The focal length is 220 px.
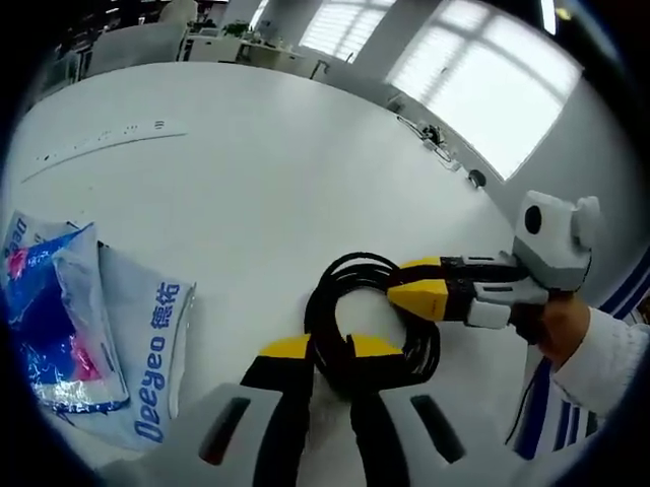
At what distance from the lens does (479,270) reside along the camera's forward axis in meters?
0.16

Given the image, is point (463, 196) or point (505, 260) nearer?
point (505, 260)

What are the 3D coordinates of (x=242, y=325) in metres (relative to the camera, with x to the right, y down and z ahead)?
(-0.054, 0.051, 0.115)

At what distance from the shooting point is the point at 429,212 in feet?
1.15

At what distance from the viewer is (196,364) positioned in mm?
87

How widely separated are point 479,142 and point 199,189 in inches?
85.69

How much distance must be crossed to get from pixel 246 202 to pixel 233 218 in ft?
0.07

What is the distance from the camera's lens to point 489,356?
0.20 m

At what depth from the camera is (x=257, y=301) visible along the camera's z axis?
5.08 inches

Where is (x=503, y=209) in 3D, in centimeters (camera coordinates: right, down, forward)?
(152.0, -28.2, 142.4)

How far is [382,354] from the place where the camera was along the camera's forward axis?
0.278ft

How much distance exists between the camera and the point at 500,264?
5.88 inches

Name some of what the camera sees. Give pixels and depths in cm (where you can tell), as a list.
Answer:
- white table (254,172): 20.2 cm
- coiled black cable (371,320)

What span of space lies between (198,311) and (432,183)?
544mm

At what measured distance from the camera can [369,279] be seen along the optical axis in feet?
0.57

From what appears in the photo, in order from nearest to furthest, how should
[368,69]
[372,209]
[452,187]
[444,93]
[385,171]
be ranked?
[372,209]
[385,171]
[452,187]
[444,93]
[368,69]

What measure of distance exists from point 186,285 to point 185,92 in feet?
1.27

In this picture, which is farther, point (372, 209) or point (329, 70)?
point (329, 70)
